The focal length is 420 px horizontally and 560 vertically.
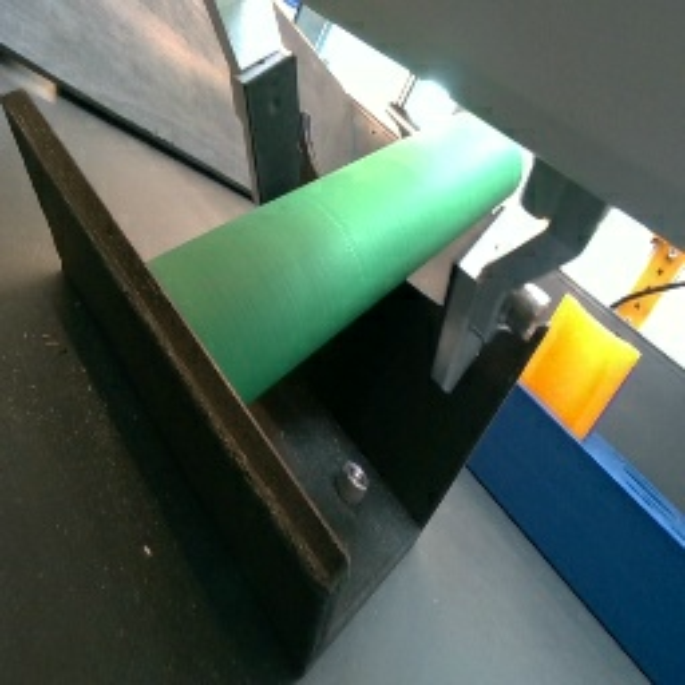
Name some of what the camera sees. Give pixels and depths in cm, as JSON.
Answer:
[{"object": "fixture", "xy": [191, 400], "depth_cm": 7.1}]

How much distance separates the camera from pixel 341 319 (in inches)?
4.88

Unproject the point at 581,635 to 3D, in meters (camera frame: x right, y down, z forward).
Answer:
(0.115, 0.103, 0.193)

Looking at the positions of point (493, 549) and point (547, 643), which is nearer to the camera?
point (547, 643)

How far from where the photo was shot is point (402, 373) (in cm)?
15.5

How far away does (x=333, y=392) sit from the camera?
0.169 meters

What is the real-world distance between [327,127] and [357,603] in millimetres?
551

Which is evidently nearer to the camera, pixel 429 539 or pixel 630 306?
pixel 429 539

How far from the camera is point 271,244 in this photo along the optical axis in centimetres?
10.8

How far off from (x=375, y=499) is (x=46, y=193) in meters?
0.117

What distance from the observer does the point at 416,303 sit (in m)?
0.153

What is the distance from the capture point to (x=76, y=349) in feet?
0.368

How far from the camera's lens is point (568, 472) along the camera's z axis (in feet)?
0.754

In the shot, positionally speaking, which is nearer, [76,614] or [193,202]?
[76,614]

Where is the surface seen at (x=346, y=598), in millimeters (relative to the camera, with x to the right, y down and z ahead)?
(3, 47, 103)

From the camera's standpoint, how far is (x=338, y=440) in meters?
0.157

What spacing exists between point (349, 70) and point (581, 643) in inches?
128.22

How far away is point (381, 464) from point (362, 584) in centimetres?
5.1
